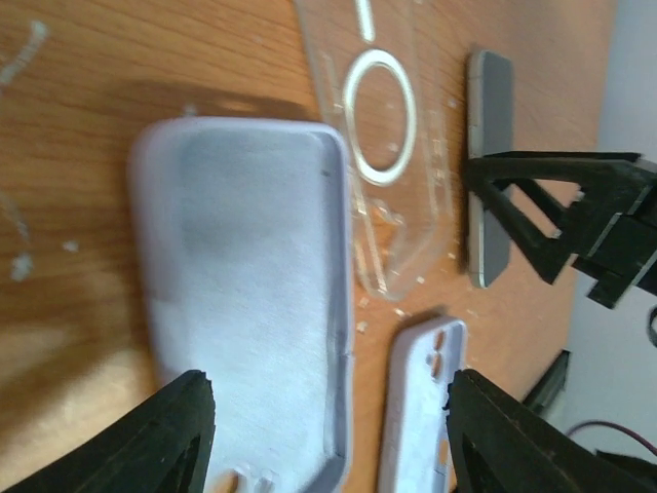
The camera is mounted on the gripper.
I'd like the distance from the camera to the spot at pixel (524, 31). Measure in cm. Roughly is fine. 30 cm
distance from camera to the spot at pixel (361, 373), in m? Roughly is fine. 0.19 m
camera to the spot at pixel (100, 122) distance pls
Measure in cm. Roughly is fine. 9 cm
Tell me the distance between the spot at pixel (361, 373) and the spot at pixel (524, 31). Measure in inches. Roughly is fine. 11 in
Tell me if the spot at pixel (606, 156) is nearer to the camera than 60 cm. Yep
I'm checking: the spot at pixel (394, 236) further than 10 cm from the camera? Yep
